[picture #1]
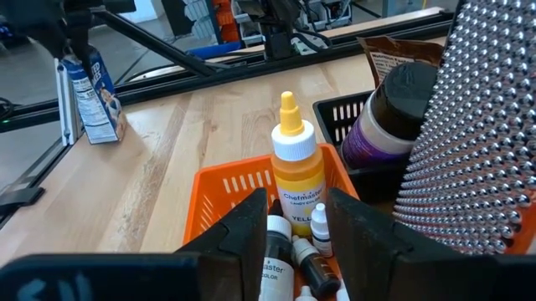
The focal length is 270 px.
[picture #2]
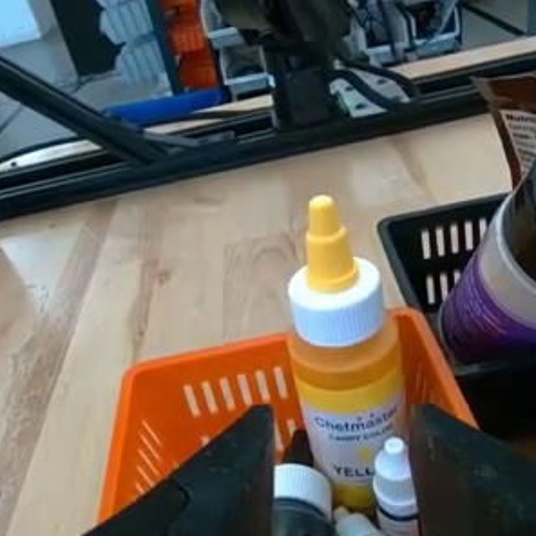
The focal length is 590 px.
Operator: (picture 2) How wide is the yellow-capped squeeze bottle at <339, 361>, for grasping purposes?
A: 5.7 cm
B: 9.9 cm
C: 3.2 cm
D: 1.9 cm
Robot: C
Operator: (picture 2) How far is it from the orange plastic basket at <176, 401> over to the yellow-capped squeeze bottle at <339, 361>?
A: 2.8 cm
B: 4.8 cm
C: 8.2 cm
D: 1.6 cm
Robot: C
